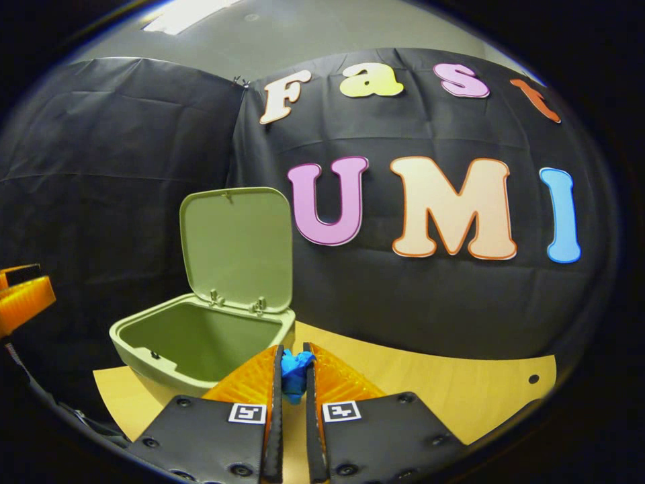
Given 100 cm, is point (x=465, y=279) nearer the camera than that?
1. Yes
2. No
1
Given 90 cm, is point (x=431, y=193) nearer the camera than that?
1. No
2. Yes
2
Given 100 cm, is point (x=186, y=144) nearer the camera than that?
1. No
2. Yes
2
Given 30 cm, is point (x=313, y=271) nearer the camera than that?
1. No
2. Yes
1
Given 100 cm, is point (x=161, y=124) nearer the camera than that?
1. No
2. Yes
2
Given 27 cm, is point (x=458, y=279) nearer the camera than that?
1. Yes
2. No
2
